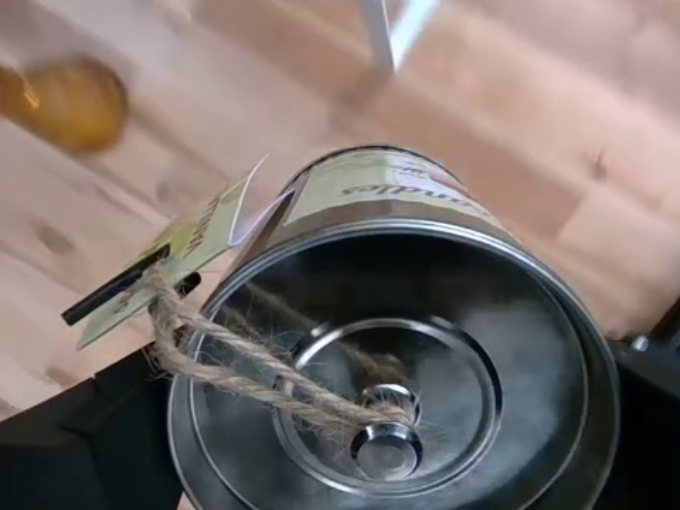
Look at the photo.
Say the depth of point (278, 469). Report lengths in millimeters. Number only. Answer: 86
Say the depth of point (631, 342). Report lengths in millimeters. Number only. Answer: 303
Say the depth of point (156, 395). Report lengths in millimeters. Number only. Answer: 75
